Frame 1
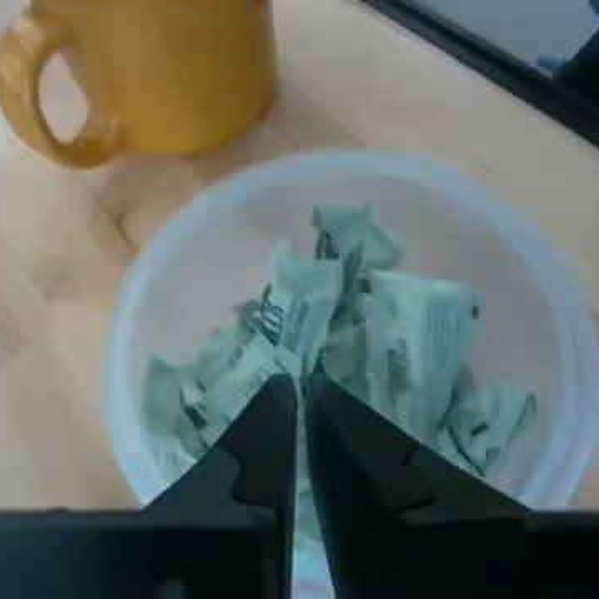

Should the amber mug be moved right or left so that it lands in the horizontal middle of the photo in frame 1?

right

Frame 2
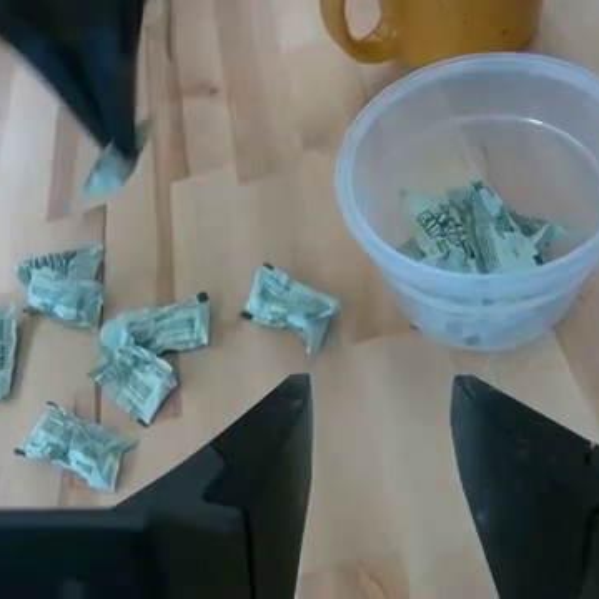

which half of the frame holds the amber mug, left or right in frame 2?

right

